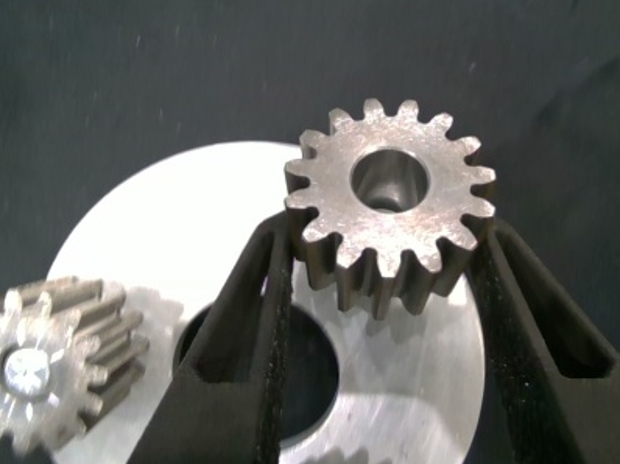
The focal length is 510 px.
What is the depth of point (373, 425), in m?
0.15
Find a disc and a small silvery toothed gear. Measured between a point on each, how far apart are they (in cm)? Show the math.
Disc: at (161, 235), depth ~ 14.6 cm
Small silvery toothed gear: at (47, 366), depth ~ 12.3 cm
Gap in the image plane ~ 3.9 cm
Depth gap = 14.6 - 12.3 = 2.3 cm
Straight-line distance = sqrt(gap in the image plane**2 + depth gap**2) = sqrt(3.9**2 + 2.3**2) = 4.5 cm
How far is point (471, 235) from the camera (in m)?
0.10
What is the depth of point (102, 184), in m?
0.15
